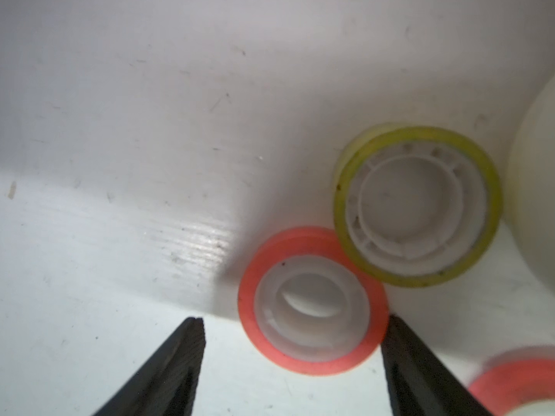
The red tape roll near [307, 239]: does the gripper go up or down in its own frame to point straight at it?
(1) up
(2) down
(1)
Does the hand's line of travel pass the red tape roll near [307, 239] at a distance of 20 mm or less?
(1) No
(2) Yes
(1)
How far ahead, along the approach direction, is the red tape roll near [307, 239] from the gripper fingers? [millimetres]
7 mm.
